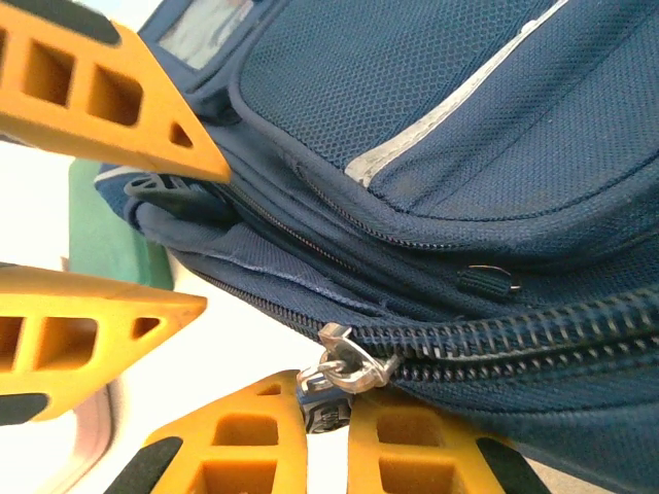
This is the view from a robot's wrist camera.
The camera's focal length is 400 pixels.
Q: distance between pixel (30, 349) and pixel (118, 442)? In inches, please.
7.8
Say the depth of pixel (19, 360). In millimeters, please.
73
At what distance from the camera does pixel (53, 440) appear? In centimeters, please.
23.8
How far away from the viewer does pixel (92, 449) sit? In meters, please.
0.228
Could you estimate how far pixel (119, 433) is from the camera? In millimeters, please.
236
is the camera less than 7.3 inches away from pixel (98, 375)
yes
